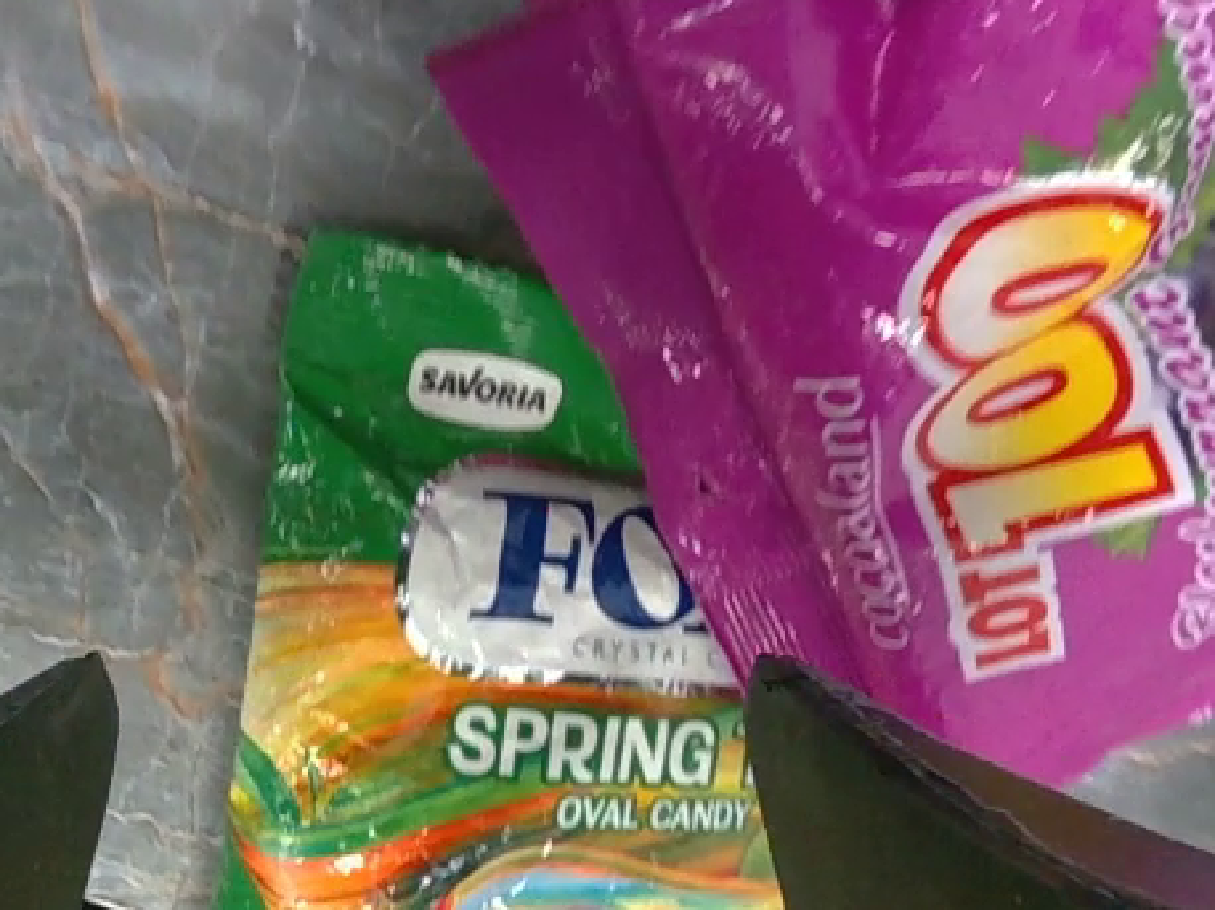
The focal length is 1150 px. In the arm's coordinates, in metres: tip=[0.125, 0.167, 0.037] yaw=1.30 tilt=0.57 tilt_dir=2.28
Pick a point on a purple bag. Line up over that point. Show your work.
Purple bag: pixel (966, 364)
Going straight down, the gripper lands at: (389, 625)
Offset right in the image ≈ 0.053 m
Offset up in the image ≈ 0.044 m
Image right, in the arm's axes = (cos(yaw), sin(yaw)) = (cos(1.30), sin(1.30)) = (0.267, 0.964)
Image up, in the arm's axes = (-sin(yaw), cos(yaw)) = (-0.964, 0.267)
Move = offset right × image right + offset up × image up = 0.053 × (0.267, 0.964) + 0.044 × (-0.964, 0.267) = (-0.028, 0.063) m
Goal = tip + move = (0.125, 0.167) + (-0.028, 0.063) = (0.097, 0.230) m
Distance to move = √((-0.028)² + 0.063²) = 0.069 m
Lined up before moving (within 0.02 m)? 0.069 ≥ 0.02, so no
